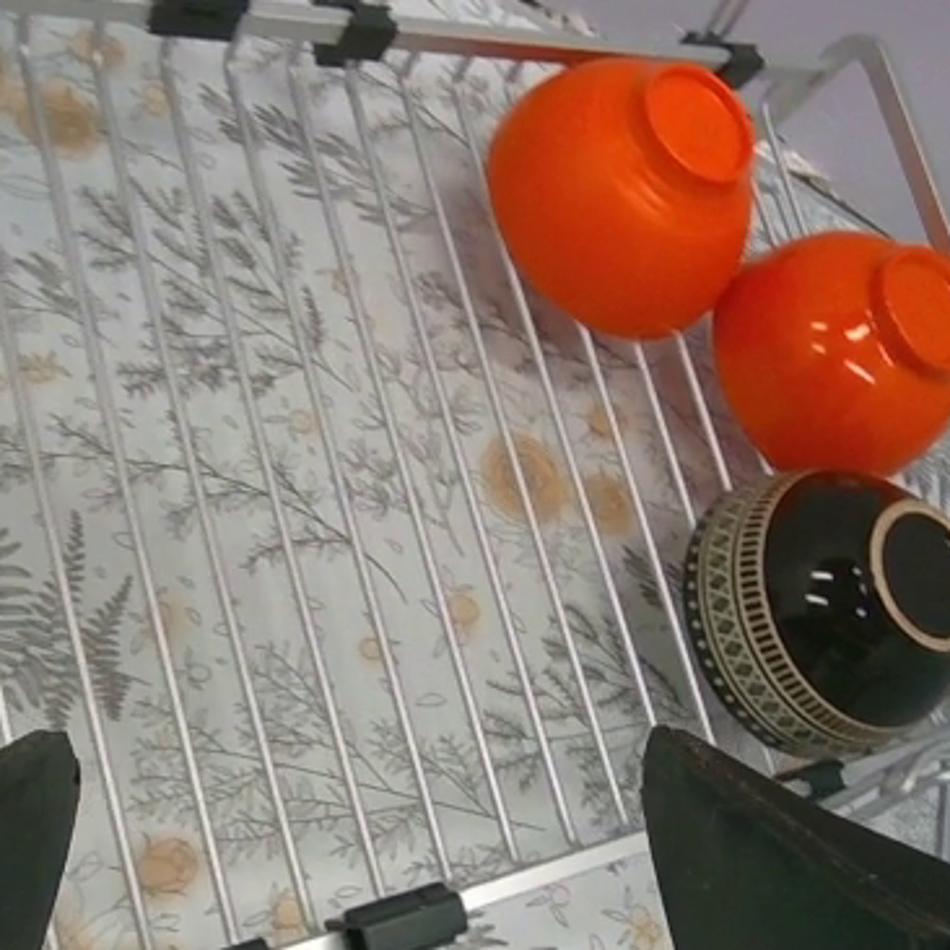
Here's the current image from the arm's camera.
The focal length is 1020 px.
> Would the gripper still be short of the dark patterned bowl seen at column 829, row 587 after advancing 8.3 cm in the direction it points? (Y/N)
Y.
> Which way must you shift to be aligned with the dark patterned bowl: left or right? Tell me briefly.
From what I can see, right.
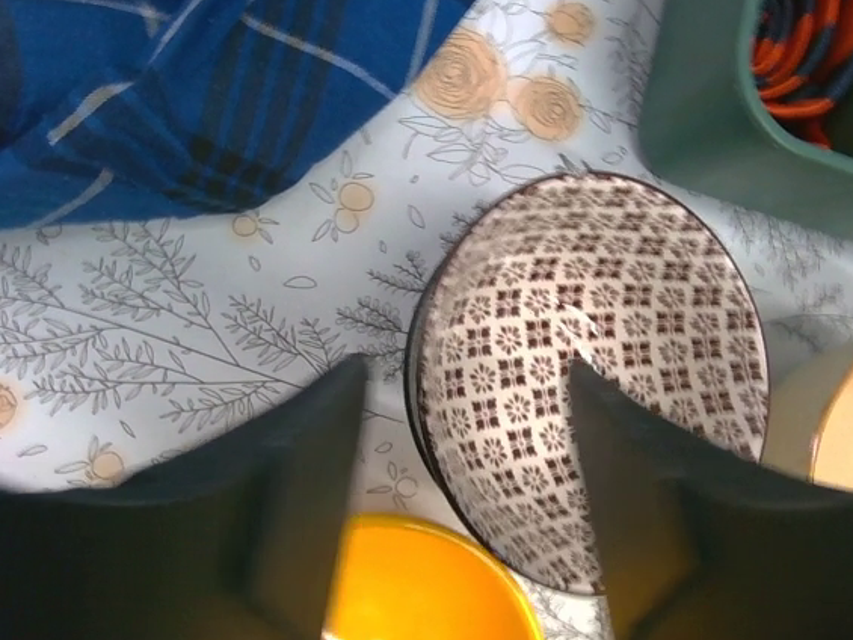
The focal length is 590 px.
> Would the gripper still be short of the beige bowl seen at column 589, row 267 after advancing 2.5 cm in the direction it points? (Y/N)
Y.
> Which way must you shift to be aligned with the beige bowl seen at column 589, row 267: left or right? Tell me briefly.
From what I can see, right.
